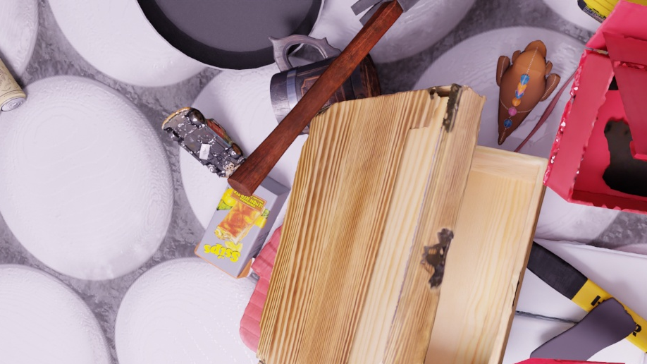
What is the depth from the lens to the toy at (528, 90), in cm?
68.1
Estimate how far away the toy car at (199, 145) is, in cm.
78.8
